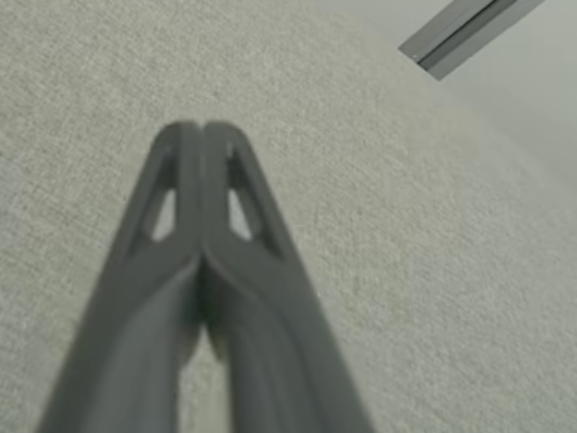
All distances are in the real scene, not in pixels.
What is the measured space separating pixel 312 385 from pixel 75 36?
211 millimetres

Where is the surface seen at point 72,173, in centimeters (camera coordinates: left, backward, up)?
(6.4, -21.6, 1.3)

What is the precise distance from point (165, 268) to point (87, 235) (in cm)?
13.6

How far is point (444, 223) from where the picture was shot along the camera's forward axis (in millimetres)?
352

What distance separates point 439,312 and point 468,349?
18 millimetres

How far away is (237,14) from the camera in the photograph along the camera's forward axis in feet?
1.106

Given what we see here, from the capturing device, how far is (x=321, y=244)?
276mm

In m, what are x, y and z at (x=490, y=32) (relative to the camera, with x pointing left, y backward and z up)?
(-0.217, -0.781, 0.198)

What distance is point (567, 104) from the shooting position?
0.831 meters

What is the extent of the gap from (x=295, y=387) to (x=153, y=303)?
0.66 inches

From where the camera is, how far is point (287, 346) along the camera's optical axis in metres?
0.073

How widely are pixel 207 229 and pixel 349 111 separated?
10.95 inches

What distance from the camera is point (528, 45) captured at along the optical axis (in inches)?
30.94

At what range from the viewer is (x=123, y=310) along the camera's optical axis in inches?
2.94

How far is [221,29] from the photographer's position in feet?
1.043

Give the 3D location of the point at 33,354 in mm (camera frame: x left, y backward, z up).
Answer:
(62, -181, -33)

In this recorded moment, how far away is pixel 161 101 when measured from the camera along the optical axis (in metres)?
0.261
